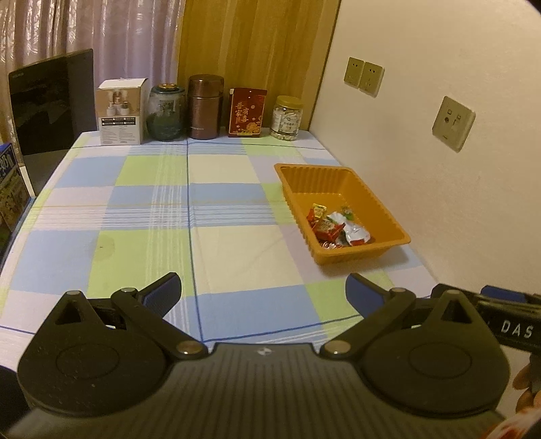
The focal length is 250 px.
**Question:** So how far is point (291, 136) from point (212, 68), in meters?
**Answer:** 0.352 meters

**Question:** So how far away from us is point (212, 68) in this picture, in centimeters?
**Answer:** 69.7 centimeters

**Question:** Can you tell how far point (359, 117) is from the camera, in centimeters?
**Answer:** 65.8 centimeters

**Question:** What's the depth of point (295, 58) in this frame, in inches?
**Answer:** 29.2 inches

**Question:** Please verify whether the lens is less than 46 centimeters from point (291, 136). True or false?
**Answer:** False

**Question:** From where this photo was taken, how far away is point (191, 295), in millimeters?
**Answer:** 350 millimeters

